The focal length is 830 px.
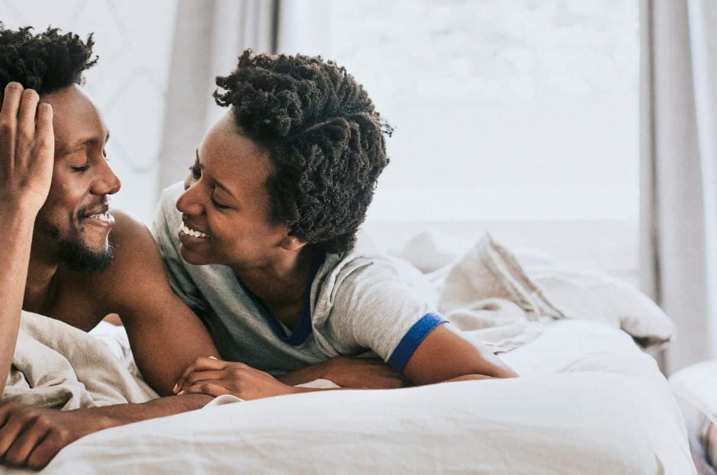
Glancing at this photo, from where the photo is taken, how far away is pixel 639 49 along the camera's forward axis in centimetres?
304

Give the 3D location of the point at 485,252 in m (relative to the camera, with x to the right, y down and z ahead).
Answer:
(0.32, 0.04, 2.10)

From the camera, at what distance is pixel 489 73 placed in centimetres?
334

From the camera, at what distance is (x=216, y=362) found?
131cm

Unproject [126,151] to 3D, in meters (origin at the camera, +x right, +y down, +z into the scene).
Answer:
(-0.93, -0.35, 3.31)

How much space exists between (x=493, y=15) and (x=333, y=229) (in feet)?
6.89

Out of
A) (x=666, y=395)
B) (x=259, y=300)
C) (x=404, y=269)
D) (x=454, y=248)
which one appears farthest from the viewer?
(x=454, y=248)

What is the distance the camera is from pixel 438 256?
98.3 inches

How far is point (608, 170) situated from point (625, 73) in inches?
15.4

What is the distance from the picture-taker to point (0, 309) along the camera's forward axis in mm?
1118

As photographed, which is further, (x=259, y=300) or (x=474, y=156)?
(x=474, y=156)

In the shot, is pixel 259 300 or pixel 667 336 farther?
pixel 667 336

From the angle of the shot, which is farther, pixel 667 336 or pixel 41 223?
pixel 667 336

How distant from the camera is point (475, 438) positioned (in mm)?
936

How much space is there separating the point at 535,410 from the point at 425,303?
483mm

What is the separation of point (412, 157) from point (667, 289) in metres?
1.10

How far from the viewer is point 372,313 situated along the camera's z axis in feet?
4.60

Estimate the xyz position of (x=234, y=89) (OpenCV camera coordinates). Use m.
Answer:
(-0.23, -0.27, 1.51)

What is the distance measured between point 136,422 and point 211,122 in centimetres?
214

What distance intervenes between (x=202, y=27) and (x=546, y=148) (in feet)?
4.72

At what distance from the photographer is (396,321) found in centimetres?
138

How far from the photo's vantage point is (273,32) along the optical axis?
3.04 metres

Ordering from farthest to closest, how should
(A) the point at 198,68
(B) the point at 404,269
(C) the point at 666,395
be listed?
(A) the point at 198,68 → (B) the point at 404,269 → (C) the point at 666,395
